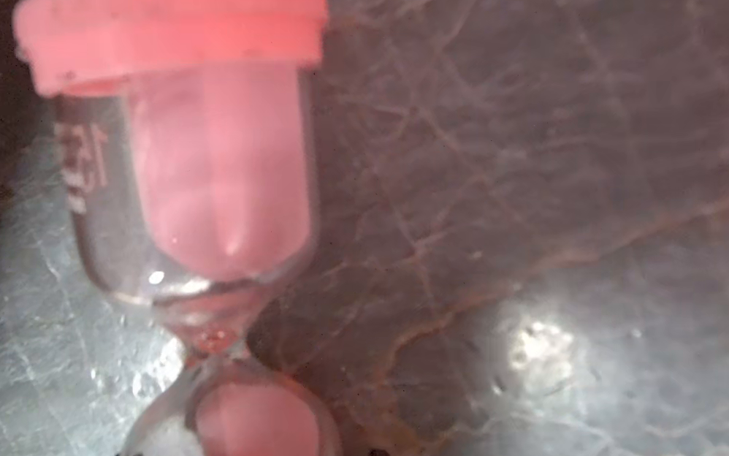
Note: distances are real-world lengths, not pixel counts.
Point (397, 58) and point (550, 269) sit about 4.2 centimeters from each other.
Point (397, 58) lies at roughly 8.7 centimeters from the camera.
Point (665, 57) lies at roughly 8.7 centimeters from the camera.
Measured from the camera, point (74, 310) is 9.7 centimeters away.
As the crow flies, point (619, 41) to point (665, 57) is 0.7 centimeters.
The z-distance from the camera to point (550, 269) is 9.4 centimeters.
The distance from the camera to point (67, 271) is 9.5 centimeters.
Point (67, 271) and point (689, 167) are 11.4 centimeters apart.
